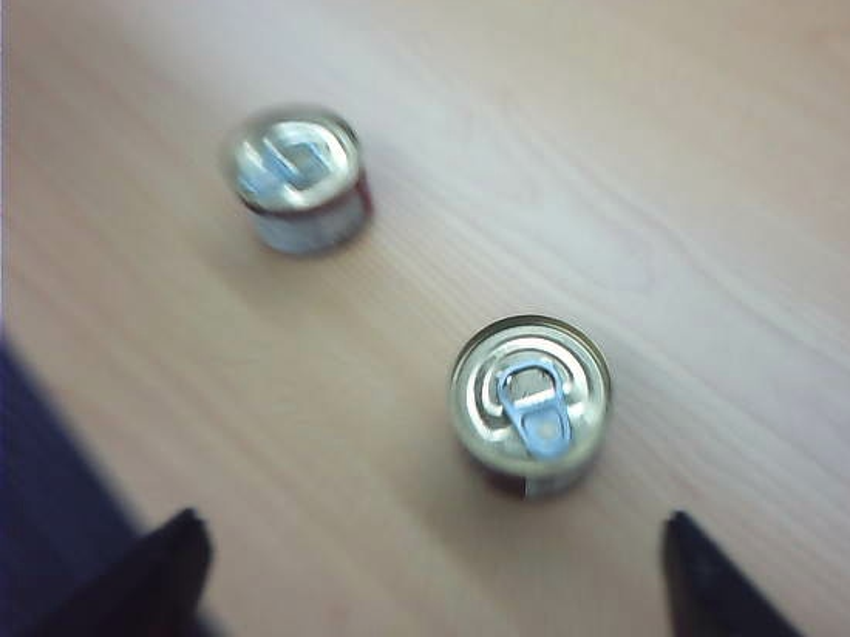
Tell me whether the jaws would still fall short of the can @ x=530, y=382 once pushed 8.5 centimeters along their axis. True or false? True
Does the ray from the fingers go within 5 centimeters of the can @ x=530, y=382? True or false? False
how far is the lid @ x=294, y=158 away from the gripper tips Around 22.1 centimeters
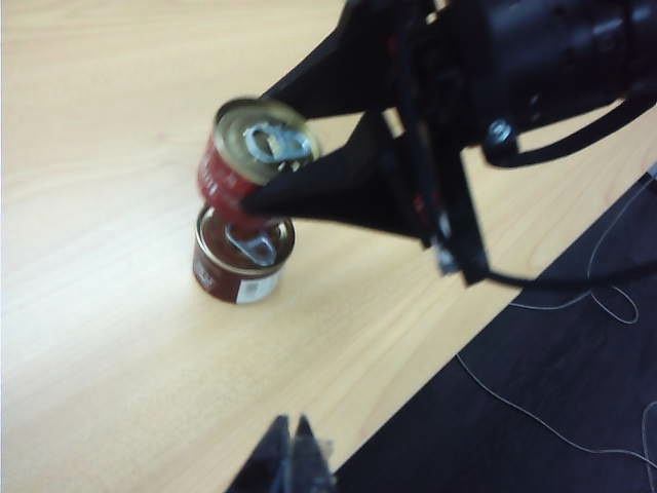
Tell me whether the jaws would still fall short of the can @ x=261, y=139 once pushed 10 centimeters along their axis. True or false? True
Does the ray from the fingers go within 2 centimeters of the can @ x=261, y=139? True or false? False
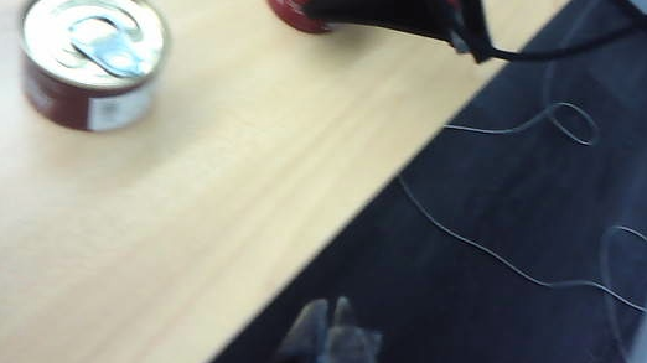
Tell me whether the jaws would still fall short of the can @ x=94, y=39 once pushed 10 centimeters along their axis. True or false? True
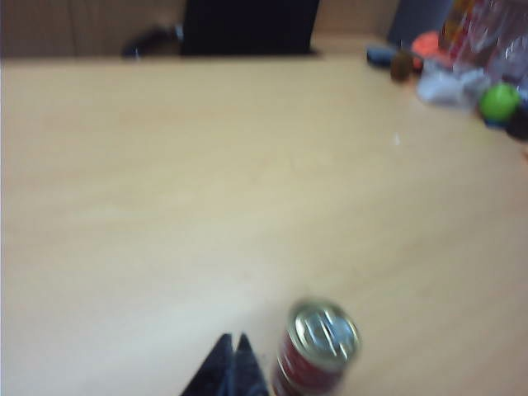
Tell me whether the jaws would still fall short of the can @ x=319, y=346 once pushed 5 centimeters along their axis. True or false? True
